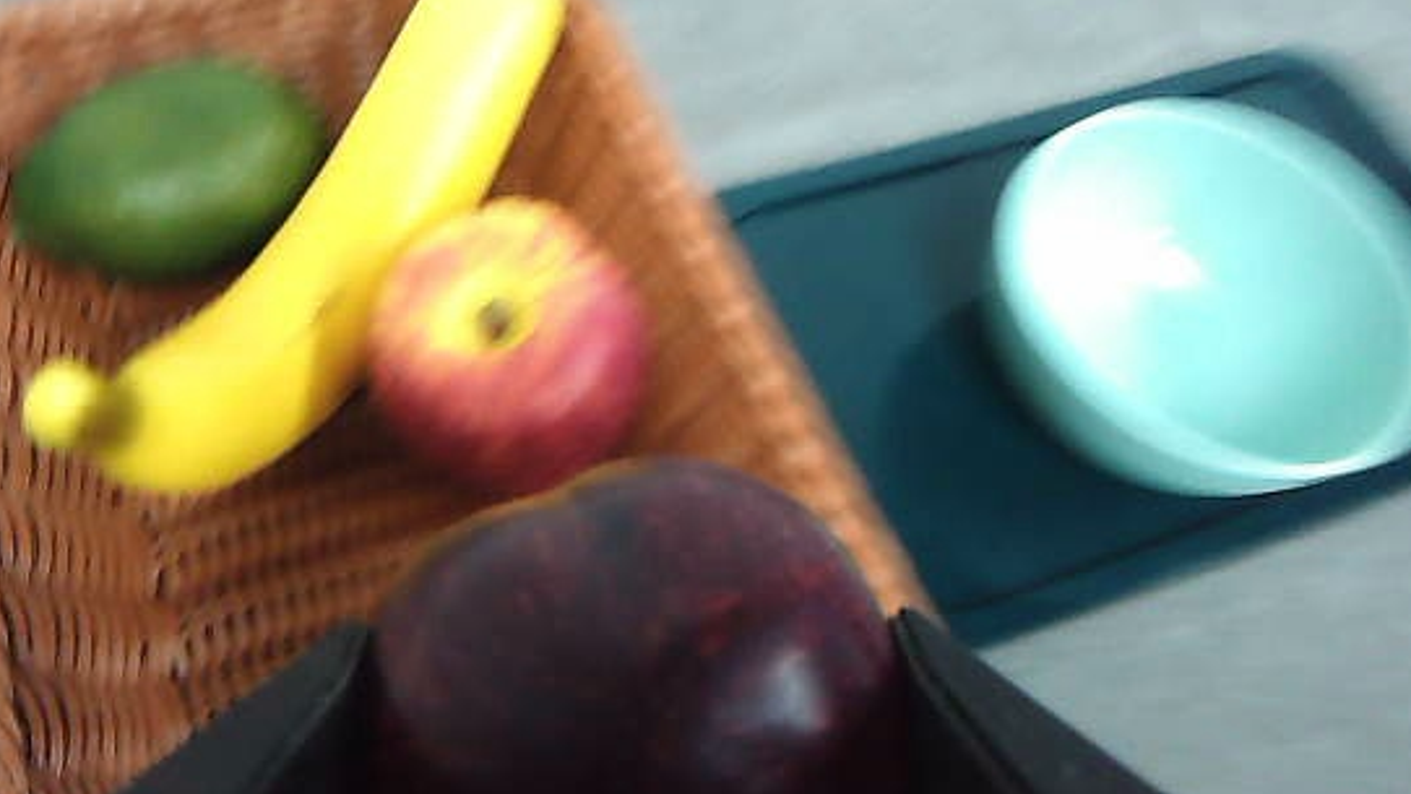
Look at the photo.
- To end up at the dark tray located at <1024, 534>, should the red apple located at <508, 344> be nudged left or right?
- right
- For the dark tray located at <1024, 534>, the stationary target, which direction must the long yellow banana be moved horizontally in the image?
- right
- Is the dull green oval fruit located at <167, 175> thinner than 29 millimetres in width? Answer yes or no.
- no
